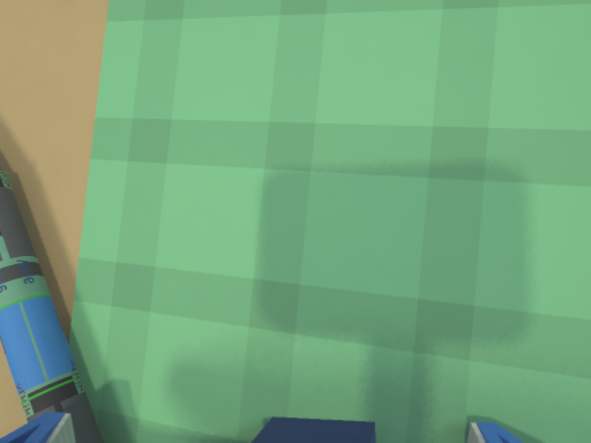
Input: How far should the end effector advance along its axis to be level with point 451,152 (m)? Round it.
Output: 0.03
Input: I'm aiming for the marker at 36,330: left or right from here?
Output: left
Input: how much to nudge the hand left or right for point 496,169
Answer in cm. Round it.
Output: 5 right
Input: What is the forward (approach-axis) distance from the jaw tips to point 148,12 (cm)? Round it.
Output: 7
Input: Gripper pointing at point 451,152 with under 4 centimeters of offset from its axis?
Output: No
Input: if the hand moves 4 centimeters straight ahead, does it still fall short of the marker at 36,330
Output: No
